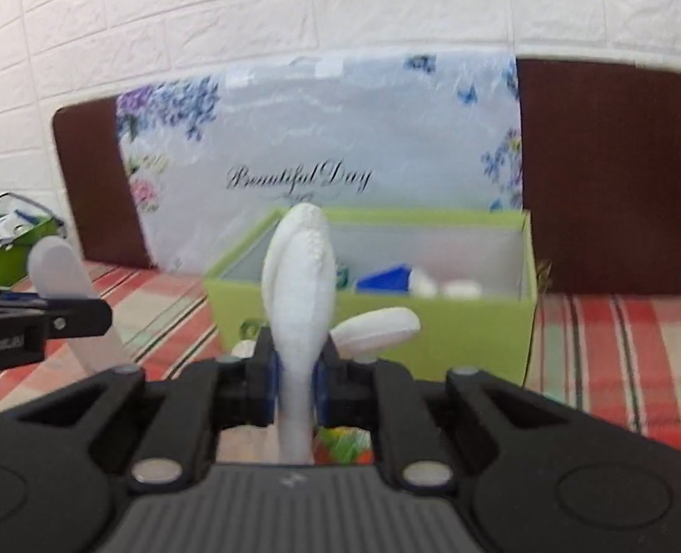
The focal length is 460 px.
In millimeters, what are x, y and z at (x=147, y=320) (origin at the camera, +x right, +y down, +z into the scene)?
(-222, 55, 503)

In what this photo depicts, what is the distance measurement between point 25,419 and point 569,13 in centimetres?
48.6

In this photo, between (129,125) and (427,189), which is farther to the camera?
(129,125)

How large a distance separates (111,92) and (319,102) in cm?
31.6

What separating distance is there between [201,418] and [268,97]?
44.7 cm

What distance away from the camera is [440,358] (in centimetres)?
35.6

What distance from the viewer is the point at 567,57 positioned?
361mm

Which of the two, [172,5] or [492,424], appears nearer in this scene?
[492,424]

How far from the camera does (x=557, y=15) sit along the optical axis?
0.358 metres

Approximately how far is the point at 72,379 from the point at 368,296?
31.6 cm

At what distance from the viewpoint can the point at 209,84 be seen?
47.5 centimetres

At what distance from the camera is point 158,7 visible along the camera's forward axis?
464 millimetres

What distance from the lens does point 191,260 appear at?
605 millimetres

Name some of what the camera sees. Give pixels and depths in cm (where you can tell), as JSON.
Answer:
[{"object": "tube", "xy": [66, 284]}, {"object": "open lime-green box", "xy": [476, 340], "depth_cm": 33.5}, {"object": "white hand-shaped model", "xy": [300, 272]}]

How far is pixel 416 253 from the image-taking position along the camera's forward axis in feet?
1.608

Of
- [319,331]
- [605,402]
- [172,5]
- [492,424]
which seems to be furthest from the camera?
[172,5]

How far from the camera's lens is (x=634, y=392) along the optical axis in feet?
1.054

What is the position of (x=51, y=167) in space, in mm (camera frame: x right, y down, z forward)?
(-480, -174, 644)
